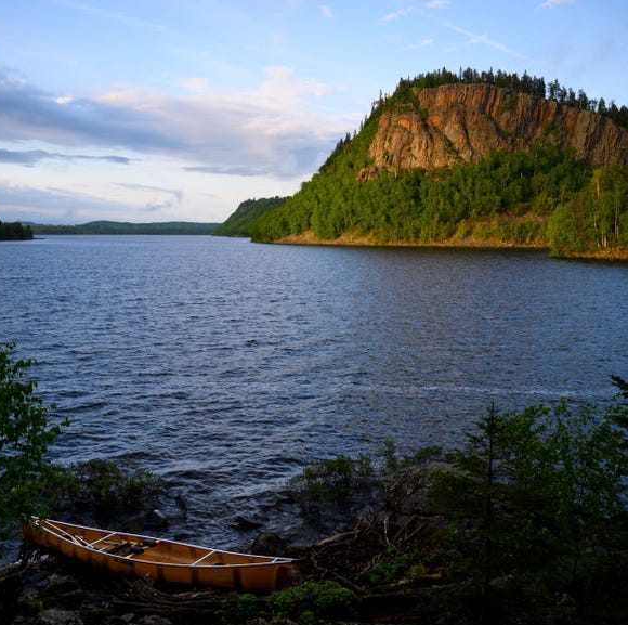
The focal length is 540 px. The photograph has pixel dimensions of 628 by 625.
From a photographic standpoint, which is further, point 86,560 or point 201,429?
point 201,429

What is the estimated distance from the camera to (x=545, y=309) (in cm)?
6304

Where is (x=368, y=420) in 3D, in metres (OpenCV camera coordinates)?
(3.06, 6.06, 30.27)

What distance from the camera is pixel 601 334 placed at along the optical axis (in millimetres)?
49509

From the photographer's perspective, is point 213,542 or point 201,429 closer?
point 213,542

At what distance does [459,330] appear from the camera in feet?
173

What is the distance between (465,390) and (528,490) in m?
24.5

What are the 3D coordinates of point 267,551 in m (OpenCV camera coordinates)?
(-1.47, 7.64, 17.24)

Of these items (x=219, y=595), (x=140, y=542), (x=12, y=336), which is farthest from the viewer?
(x=12, y=336)

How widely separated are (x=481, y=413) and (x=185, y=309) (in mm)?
48587

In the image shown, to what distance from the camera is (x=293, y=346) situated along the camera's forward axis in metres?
49.2

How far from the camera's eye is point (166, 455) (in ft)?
85.8

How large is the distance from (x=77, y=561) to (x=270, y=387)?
2062 centimetres

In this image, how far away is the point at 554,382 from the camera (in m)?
34.9

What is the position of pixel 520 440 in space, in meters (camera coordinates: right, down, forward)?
(4.55, 2.82, 11.92)

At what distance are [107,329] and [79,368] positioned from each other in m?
15.6

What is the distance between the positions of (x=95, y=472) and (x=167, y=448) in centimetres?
474

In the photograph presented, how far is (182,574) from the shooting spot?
1545 centimetres

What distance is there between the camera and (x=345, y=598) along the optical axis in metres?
13.0

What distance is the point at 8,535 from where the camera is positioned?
34.7 feet

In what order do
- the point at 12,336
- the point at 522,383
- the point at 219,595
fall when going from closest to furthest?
the point at 219,595 → the point at 522,383 → the point at 12,336

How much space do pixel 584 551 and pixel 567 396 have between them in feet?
77.6

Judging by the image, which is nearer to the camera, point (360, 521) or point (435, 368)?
point (360, 521)
